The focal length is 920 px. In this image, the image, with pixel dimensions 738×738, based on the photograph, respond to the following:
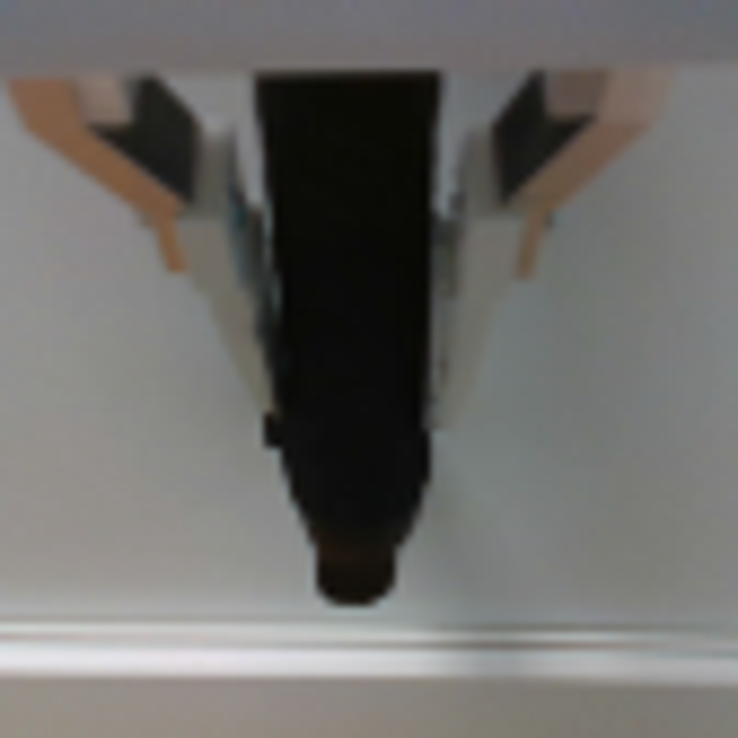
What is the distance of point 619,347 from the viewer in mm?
268

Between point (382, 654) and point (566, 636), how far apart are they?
0.222 ft

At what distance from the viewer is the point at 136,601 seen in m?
0.339

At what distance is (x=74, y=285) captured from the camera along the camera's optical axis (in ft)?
0.862

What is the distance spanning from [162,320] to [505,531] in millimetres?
135

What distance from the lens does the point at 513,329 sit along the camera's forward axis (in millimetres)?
266

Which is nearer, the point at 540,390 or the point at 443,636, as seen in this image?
the point at 540,390

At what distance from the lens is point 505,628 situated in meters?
0.340

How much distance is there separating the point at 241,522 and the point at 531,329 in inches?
4.77

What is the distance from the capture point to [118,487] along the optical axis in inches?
12.13

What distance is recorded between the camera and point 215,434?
0.292 m

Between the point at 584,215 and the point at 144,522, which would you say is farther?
the point at 144,522

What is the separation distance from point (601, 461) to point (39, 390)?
0.177m

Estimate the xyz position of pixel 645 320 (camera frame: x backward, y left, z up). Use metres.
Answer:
(-0.263, -0.076, 0.014)

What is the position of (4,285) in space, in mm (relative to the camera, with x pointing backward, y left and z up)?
(-264, 106, 24)

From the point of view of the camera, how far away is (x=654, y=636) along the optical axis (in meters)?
0.339

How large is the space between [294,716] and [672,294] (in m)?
0.205

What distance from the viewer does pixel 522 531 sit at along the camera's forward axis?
0.314 meters

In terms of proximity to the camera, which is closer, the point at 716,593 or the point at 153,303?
the point at 153,303

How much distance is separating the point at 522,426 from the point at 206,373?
9.8cm

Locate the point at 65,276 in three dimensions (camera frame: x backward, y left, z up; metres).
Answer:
(-0.261, 0.088, 0.026)
